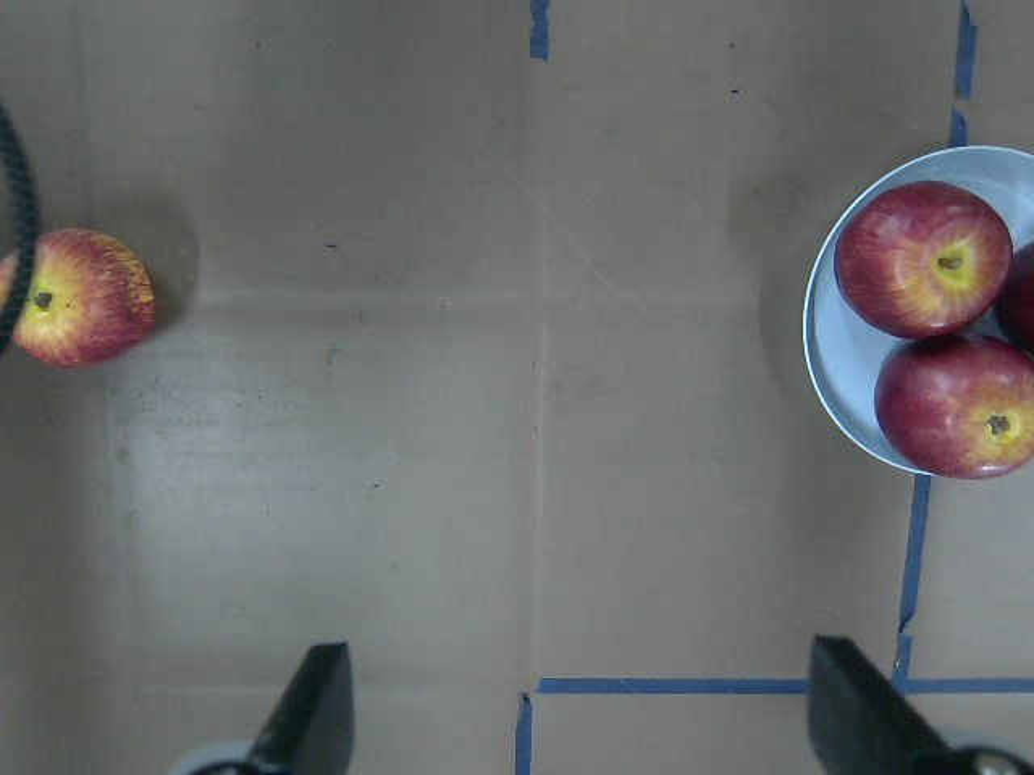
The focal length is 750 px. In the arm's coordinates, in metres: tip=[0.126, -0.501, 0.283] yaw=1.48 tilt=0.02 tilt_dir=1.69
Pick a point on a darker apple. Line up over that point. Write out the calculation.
Darker apple: at (954, 394)
Spot straight below the gripper: (534, 440)
Offset right in the picture ≈ 0.210 m
Offset up in the picture ≈ 0.028 m
Picture right, in the arm's axes = (cos(yaw), sin(yaw)) = (cos(1.48), sin(1.48)) = (0.091, 0.996)
Picture up, in the arm's axes = (-sin(yaw), cos(yaw)) = (-0.996, 0.091)
Move = offset right × picture right + offset up × picture up = 0.210 × (0.091, 0.996) + 0.028 × (-0.996, 0.091) = (-0.009, 0.212) m
Target = tip + move = (0.126, -0.501) + (-0.009, 0.212) = (0.117, -0.289) m
Distance to move = √((-0.009)² + 0.212²) = 0.212 m
Lined up already (within 0.02 m)? 0.212 ≥ 0.02, so no
